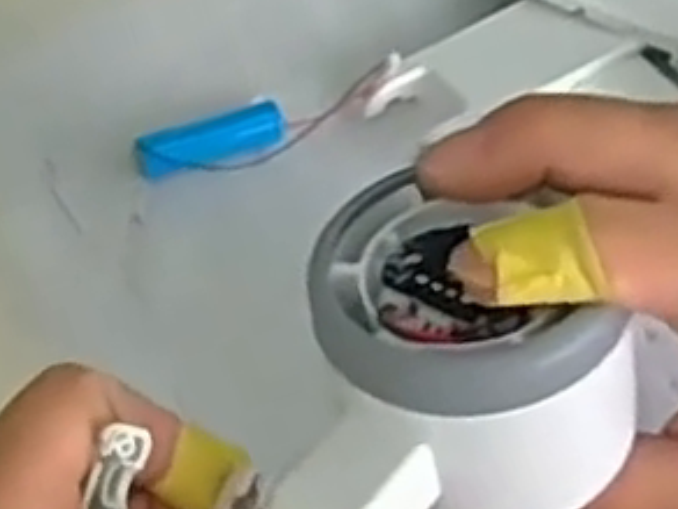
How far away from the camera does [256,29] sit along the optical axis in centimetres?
50.8

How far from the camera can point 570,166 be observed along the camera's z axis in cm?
27.9

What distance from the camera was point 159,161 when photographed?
47.2cm

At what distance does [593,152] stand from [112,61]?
0.252 metres

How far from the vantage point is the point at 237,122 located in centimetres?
48.5

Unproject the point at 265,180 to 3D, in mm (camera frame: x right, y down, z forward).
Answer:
(-25, -25, 491)

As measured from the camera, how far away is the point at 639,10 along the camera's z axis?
52.3 centimetres

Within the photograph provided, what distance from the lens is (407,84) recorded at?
50.4 cm

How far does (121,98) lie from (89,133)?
0.059ft

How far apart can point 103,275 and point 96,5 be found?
0.334 ft

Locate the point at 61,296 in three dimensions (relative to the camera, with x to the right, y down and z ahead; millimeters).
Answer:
(-88, 13, 453)

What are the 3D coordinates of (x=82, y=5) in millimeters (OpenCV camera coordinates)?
(-89, -87, 499)

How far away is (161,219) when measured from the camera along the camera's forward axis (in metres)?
0.476

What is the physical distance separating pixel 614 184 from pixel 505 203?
0.022 metres

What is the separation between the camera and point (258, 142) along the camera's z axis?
0.484 m

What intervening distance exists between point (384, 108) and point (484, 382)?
25.2cm

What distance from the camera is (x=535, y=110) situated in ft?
0.919

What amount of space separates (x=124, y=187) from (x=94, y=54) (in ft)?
0.168
